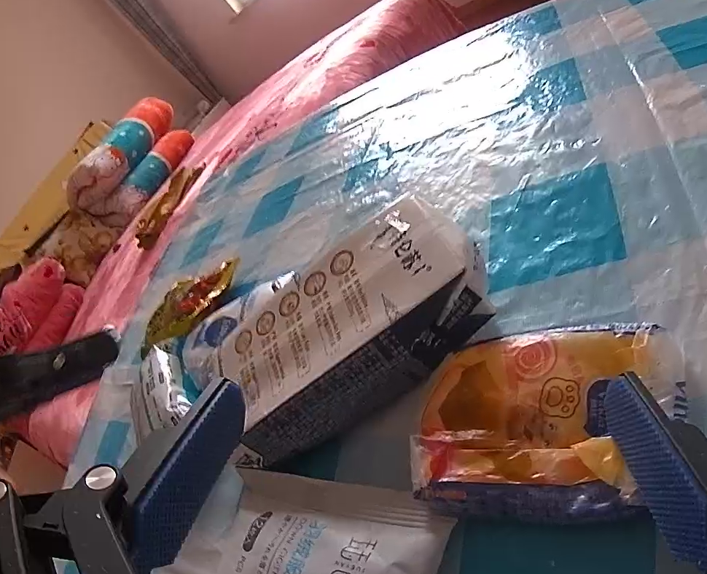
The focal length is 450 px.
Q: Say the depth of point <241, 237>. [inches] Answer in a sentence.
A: Its depth is about 14.8 inches.
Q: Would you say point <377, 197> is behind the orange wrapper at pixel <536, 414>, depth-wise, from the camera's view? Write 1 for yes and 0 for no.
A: 1
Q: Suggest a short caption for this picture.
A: Gripper over packaging on a checked tablecloth
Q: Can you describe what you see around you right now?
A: A table with a blue and white checked plastic cover holds a white and dark carton and several food packets, including an orange see-through one and a pale one with printed text. Two blue-padded gripper jaws reach in from the bottom of the view. Behind the table are pink fabric and some colourful rolled or cushion-like items.
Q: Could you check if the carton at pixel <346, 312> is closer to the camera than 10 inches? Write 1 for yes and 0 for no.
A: 1
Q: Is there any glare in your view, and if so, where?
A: Yes, bright light reflects strongly off the shiny table cover towards the top of the view.
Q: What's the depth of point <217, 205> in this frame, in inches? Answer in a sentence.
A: I'd say 19.0 inches.
